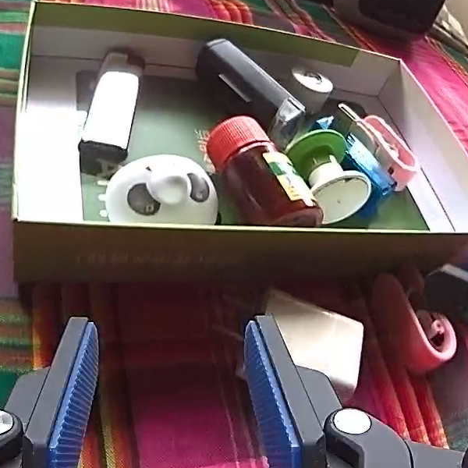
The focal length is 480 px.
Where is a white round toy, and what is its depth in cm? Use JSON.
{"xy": [161, 191], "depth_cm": 17.7}
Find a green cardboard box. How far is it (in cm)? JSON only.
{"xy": [246, 249], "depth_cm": 16.6}
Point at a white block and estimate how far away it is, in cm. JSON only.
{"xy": [320, 339], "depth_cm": 15.7}
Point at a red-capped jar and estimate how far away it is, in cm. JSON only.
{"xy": [266, 179], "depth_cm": 18.5}
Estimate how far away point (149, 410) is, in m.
0.147
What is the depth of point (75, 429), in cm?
8.7
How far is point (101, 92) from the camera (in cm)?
22.5
